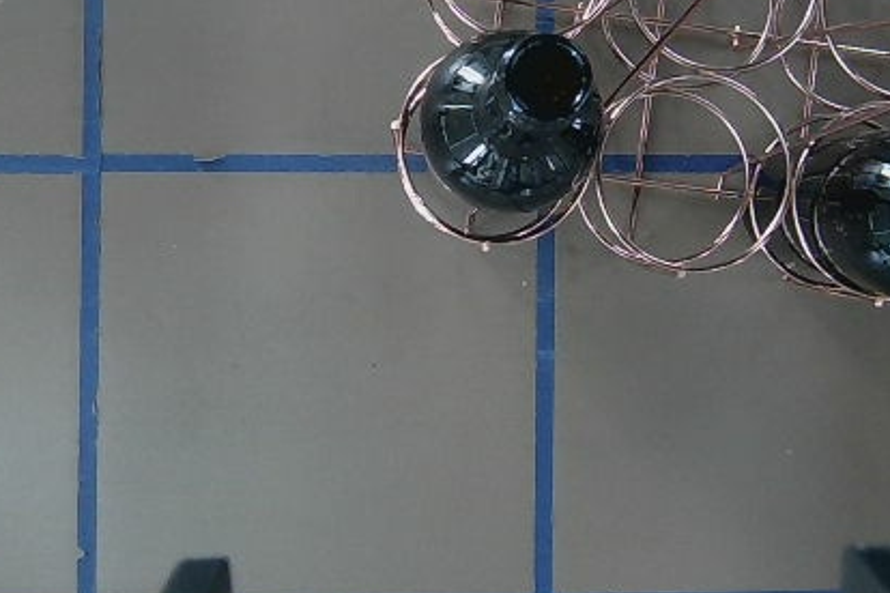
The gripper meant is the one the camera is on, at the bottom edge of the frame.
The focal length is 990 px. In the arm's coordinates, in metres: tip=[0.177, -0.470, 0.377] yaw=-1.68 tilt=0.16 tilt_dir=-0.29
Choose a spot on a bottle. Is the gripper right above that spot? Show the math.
Bottle: at (510, 108)
Going straight down, the gripper lands at: (462, 358)
Offset right in the image ≈ 0.008 m
Offset up in the image ≈ 0.094 m
Image right, in the arm's axes = (cos(yaw), sin(yaw)) = (cos(-1.68), sin(-1.68)) = (-0.109, -0.994)
Image up, in the arm's axes = (-sin(yaw), cos(yaw)) = (0.994, -0.109)
Move = offset right · image right + offset up · image up = 0.008 · (-0.109, -0.994) + 0.094 · (0.994, -0.109) = (0.093, -0.018) m
New position = tip + move = (0.177, -0.470) + (0.093, -0.018) = (0.270, -0.488) m
Length of the move = √(0.093² + (-0.018)²) = 0.095 m
Lined up (within 0.02 m)? 0.095 ≥ 0.02, so no
